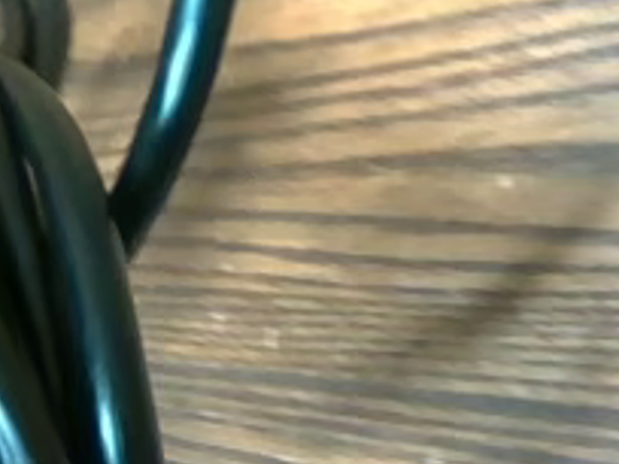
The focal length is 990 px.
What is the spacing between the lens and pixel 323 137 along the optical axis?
16.7cm

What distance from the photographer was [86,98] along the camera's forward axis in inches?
8.22

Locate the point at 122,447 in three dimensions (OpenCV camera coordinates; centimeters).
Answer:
(-1.5, 1.8, 7.9)

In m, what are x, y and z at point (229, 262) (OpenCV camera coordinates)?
(-0.015, 0.005, 0.179)

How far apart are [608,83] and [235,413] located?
0.082 metres

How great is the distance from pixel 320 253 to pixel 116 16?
0.076 metres

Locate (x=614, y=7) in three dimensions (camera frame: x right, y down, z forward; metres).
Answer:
(0.040, -0.030, 0.139)

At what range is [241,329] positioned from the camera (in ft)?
0.574

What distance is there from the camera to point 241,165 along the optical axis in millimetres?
178

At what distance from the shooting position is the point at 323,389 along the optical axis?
16.3 cm

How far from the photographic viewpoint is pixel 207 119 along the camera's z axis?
18.5 centimetres

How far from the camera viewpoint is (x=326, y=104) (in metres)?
0.167

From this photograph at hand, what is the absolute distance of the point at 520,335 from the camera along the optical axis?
0.143 m

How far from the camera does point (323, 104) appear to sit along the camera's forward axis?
0.168m

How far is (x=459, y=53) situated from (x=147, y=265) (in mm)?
75

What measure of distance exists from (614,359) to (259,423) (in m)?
0.062
